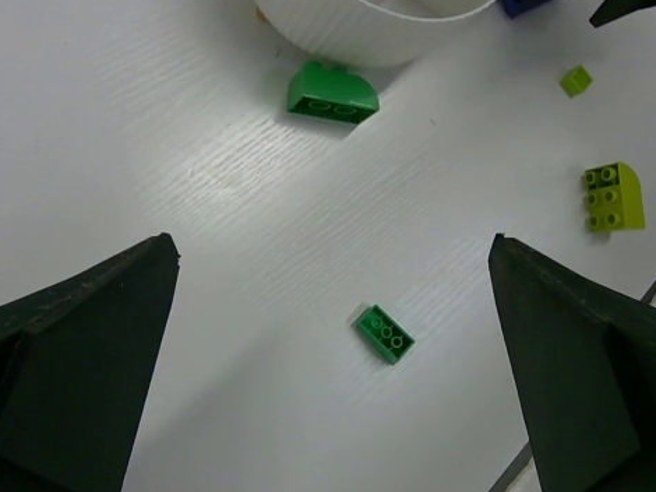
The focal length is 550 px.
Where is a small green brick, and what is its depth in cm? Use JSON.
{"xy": [380, 329], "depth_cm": 31.7}
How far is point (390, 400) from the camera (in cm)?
32.0
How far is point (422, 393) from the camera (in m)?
0.329
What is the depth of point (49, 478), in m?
0.089
